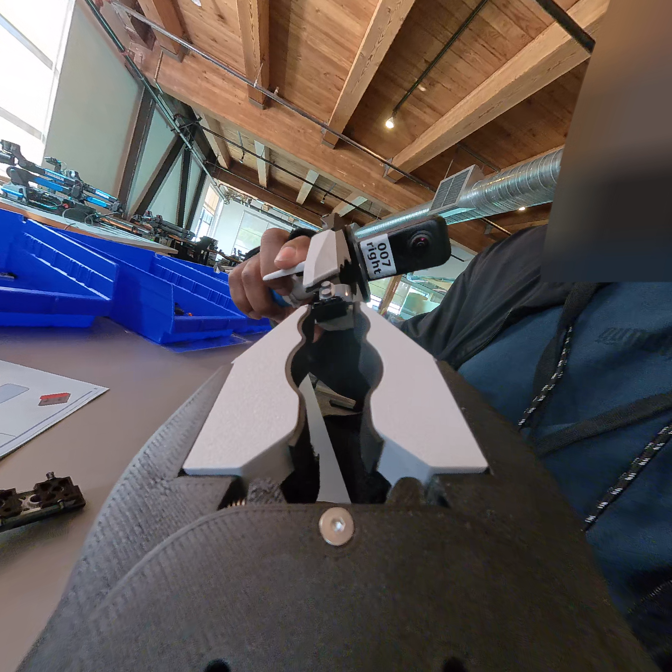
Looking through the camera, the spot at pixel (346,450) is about 15 in away.
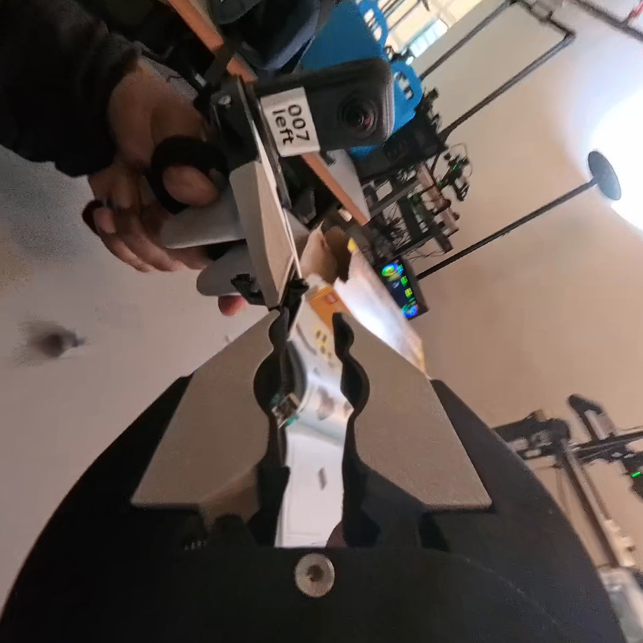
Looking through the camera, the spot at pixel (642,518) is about 71 in away.
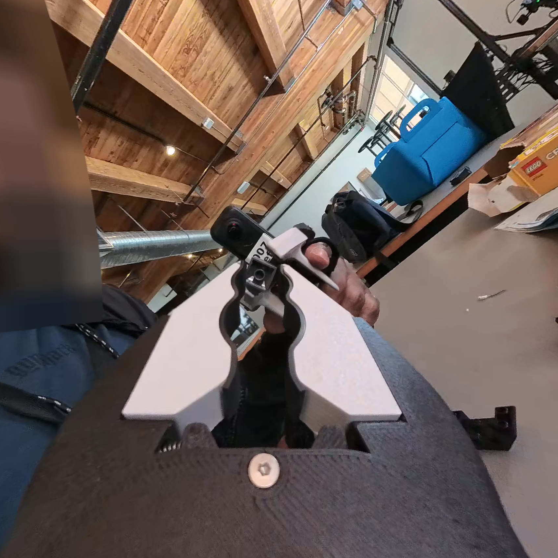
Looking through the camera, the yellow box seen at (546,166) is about 12 in away.
